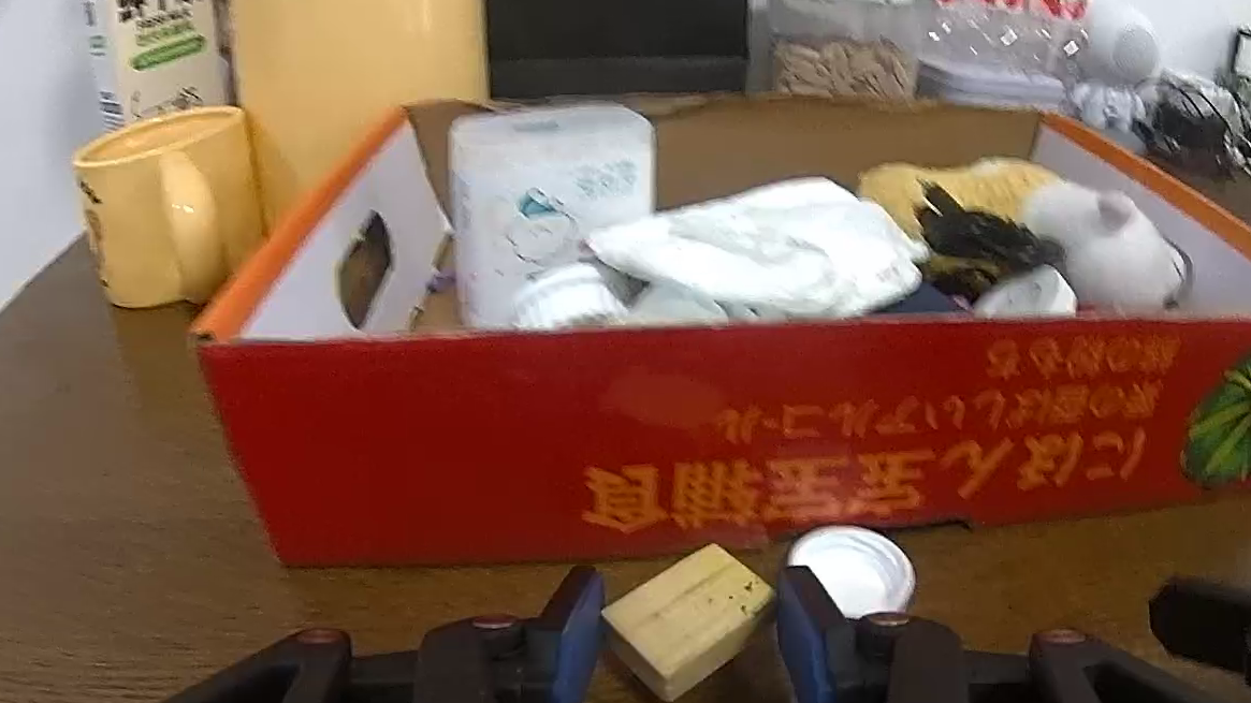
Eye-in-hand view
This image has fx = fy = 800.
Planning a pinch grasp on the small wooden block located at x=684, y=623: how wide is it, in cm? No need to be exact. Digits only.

2

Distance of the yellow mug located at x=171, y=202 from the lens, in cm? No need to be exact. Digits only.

28

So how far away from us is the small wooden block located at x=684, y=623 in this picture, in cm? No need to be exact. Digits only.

15

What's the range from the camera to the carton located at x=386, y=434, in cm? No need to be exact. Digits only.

17

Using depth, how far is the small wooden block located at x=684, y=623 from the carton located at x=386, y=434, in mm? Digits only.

78

